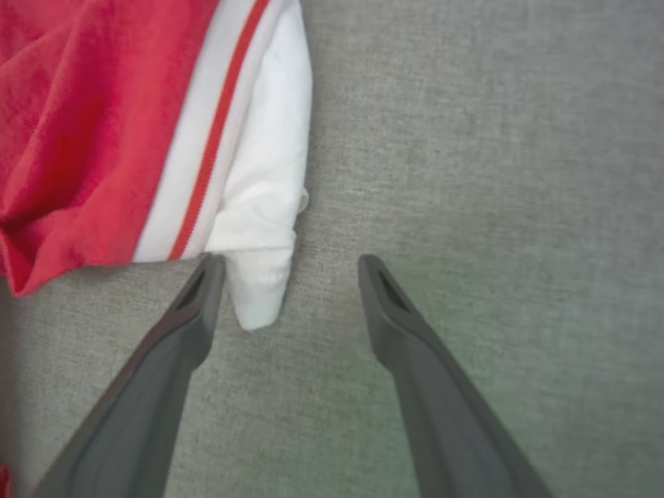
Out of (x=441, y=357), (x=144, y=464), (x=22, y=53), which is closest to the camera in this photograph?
(x=144, y=464)

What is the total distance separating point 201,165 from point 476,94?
9.1 cm

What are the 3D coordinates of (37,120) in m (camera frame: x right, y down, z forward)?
(-0.099, -0.043, 0.099)

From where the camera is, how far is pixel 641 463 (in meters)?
0.106

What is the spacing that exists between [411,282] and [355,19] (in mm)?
94

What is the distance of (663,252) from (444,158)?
0.234ft

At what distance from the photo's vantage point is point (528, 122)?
4.51 inches

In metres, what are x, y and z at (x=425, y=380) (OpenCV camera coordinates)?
(0.019, 0.027, 0.071)

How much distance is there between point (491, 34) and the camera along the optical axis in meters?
0.118

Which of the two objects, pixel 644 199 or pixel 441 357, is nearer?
pixel 441 357

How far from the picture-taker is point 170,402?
6.4cm

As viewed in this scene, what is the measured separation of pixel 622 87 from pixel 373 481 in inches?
5.89

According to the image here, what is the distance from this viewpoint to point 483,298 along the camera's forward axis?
0.361 feet

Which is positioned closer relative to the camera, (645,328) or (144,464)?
(144,464)

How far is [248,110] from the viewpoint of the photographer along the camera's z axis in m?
0.097

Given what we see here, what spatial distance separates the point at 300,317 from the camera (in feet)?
0.363

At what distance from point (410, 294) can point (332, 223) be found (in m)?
0.033

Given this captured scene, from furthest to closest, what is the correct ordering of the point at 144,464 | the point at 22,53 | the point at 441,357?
1. the point at 22,53
2. the point at 441,357
3. the point at 144,464

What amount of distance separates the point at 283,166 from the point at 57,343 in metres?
0.108

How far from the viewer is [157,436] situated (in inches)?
2.28

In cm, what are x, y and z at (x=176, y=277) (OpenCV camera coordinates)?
(-5.4, 1.0, 11.1)

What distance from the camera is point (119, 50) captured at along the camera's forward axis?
94mm
